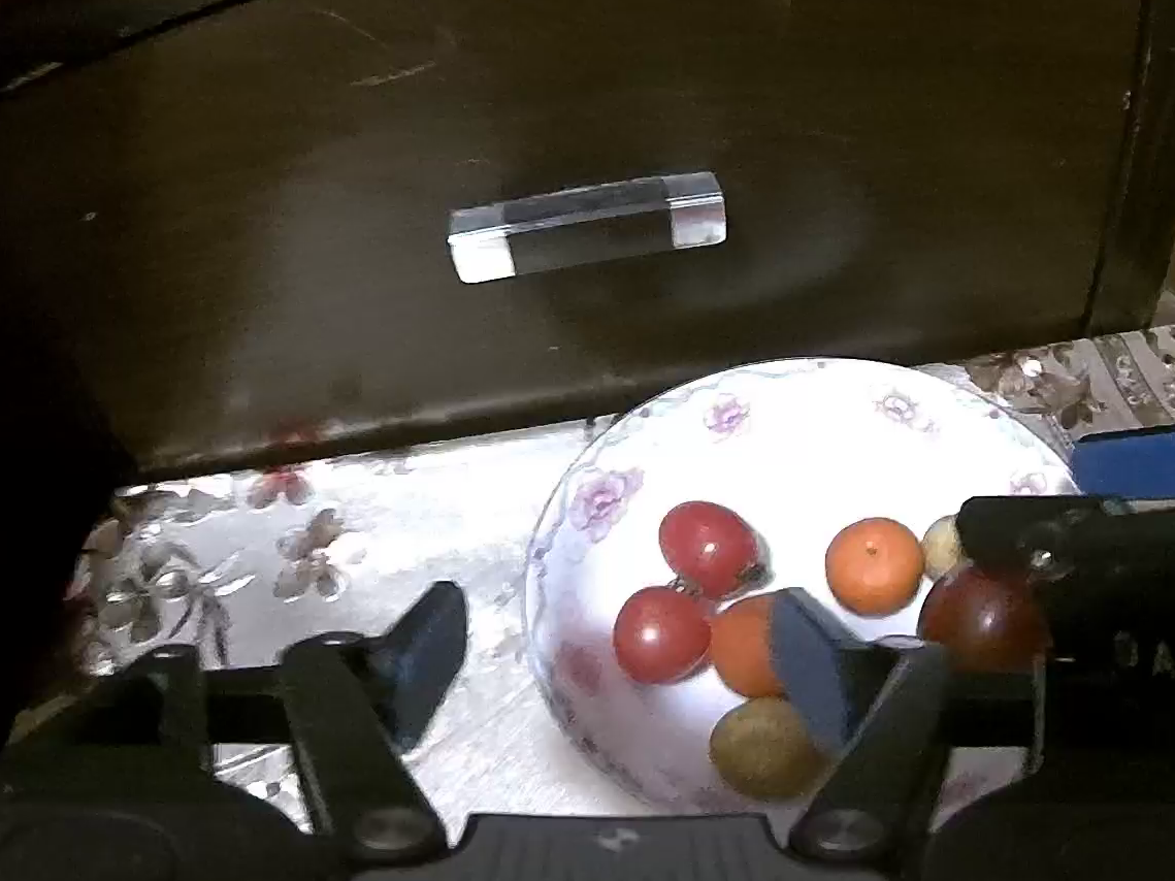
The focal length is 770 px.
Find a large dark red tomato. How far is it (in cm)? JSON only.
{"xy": [710, 546], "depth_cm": 22.7}
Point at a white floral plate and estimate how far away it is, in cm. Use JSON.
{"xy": [807, 448], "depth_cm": 27.2}
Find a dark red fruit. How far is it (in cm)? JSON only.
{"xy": [990, 625], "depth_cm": 17.8}
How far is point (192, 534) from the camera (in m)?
0.28
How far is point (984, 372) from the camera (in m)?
0.30
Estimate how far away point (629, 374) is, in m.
0.30
